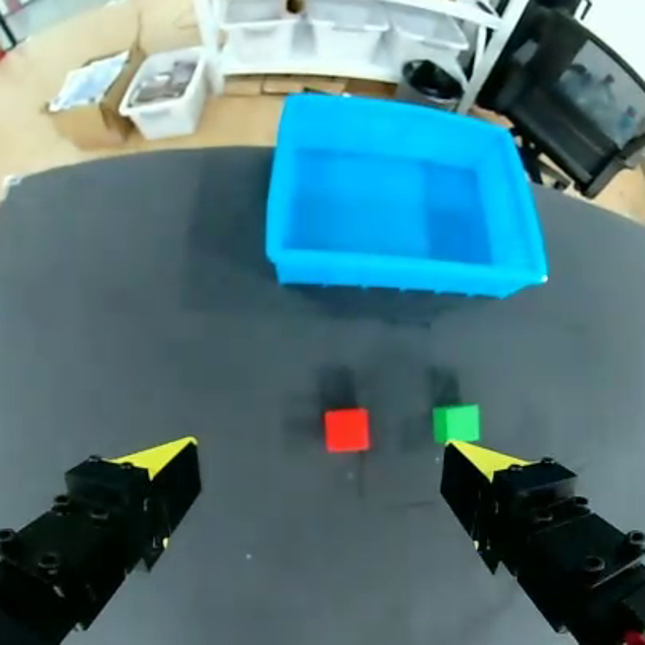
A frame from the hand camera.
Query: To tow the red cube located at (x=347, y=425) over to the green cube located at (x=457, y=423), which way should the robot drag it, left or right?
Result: Right.
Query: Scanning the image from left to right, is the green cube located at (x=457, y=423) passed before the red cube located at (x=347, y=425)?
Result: No.
